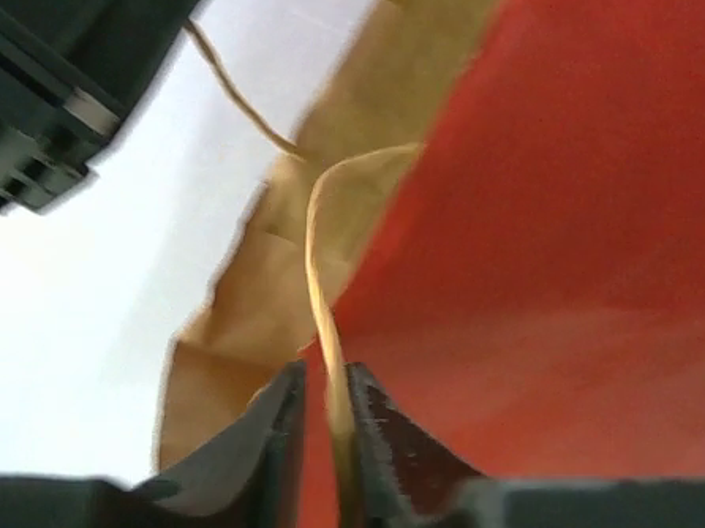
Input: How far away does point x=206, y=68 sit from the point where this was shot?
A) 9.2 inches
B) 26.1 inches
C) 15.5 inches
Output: C)
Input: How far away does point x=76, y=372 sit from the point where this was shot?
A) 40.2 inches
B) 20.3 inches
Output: B)
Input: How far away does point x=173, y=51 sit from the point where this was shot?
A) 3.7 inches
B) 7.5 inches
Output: B)
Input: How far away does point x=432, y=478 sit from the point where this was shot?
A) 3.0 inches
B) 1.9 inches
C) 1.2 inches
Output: A)
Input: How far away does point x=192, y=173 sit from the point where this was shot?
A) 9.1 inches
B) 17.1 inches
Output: B)
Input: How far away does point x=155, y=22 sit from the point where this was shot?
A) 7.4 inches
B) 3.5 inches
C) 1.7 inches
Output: A)
